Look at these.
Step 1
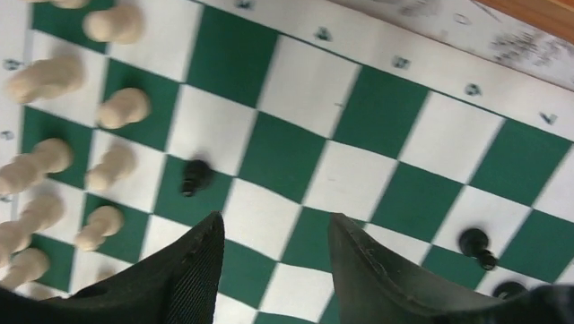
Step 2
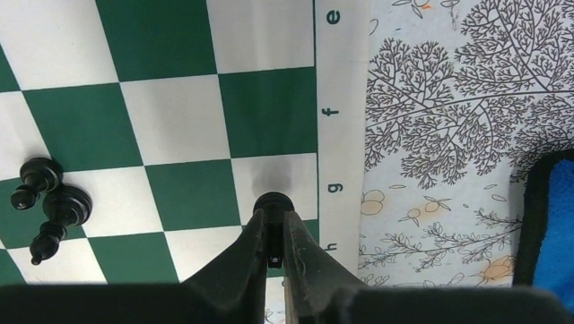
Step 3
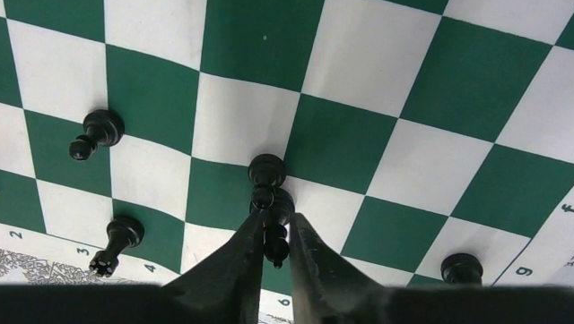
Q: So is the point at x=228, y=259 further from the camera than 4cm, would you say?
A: Yes
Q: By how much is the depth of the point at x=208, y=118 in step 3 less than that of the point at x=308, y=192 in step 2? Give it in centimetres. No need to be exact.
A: 3cm
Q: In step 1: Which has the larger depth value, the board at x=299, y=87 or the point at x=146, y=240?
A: The point at x=146, y=240
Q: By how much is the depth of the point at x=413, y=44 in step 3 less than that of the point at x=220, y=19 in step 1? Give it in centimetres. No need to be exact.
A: 4cm
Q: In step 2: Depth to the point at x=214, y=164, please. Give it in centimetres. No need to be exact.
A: 16cm
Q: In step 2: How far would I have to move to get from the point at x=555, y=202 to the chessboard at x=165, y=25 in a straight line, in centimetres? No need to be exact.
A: 17cm
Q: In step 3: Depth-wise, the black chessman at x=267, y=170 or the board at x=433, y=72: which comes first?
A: The board
